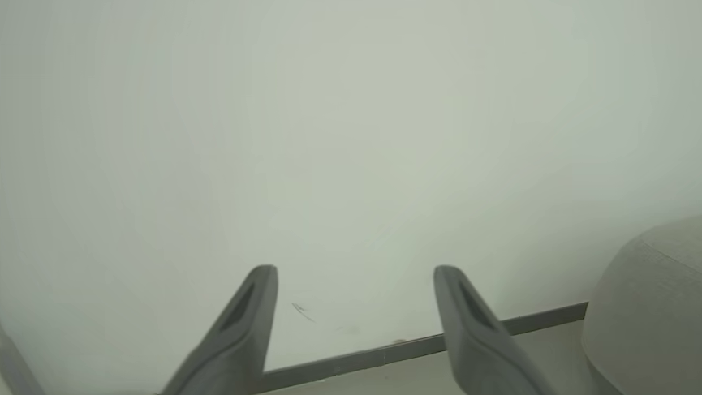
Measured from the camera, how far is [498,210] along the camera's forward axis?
0.726 meters

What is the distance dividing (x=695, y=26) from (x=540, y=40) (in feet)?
1.020

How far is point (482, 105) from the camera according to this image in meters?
0.652

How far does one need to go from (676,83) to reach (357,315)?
726mm

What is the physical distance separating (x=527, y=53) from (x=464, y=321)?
0.658m

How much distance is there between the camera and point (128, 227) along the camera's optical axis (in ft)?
1.970

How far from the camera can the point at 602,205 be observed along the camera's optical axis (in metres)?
0.771

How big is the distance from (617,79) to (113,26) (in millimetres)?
782

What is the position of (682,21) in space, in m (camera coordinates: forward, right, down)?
(0.662, 0.571, -0.305)

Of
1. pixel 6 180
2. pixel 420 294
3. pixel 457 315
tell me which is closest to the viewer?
pixel 457 315

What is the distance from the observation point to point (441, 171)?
678mm

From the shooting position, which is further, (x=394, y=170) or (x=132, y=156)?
(x=394, y=170)

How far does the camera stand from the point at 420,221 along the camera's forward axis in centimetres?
70.2

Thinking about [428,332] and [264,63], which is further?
[428,332]

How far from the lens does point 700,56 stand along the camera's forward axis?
693 millimetres

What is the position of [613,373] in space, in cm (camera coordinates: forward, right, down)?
(56.4, 39.5, 26.5)

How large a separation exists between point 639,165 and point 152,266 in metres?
0.900

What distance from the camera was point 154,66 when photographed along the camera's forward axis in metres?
0.545

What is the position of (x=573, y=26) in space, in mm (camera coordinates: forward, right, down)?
(632, 355, -274)

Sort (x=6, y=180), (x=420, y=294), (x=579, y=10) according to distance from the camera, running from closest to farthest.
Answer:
(x=6, y=180), (x=579, y=10), (x=420, y=294)

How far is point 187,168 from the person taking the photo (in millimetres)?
594

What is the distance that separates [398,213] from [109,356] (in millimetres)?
542

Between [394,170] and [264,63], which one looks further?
[394,170]
